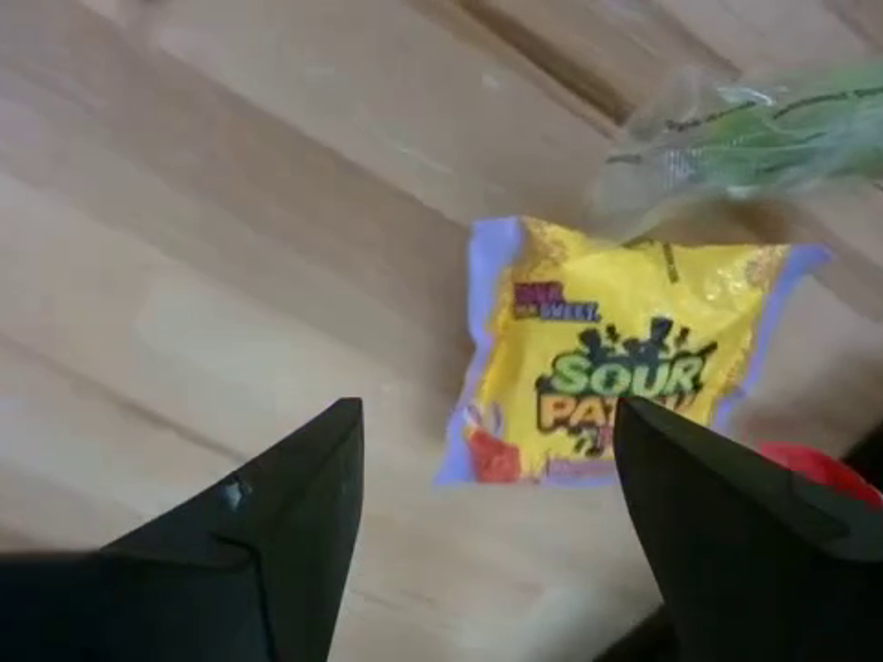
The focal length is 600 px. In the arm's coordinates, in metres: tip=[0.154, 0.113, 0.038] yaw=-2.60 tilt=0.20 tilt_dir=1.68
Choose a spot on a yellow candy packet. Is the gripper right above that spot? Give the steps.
Yellow candy packet: at (606, 320)
Going straight down, the gripper lands at: (508, 348)
Gap right in the picture ≈ 0.020 m
Gap up in the picture ≈ 0.008 m
Picture right, in the arm's axes = (cos(yaw), sin(yaw)) = (cos(-2.60), sin(-2.60)) = (-0.857, -0.516)
Picture up, in the arm's axes = (-sin(yaw), cos(yaw)) = (0.516, -0.857)
Move = gap right · picture right + gap up · picture up = 0.020 · (-0.857, -0.516) + 0.008 · (0.516, -0.857) = (-0.013, -0.017) m
Goal = tip + move = (0.154, 0.113) + (-0.013, -0.017) = (0.141, 0.096) m
Distance to move = √((-0.013)² + (-0.017)²) = 0.021 m
Lined up (within 0.02 m)? 0.021 ≥ 0.02, so no
